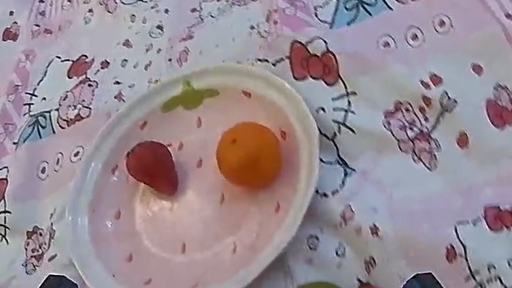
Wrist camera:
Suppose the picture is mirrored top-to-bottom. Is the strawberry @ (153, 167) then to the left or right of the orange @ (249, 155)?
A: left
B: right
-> A
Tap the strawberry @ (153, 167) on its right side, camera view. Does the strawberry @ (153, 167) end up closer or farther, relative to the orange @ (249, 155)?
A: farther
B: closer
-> A
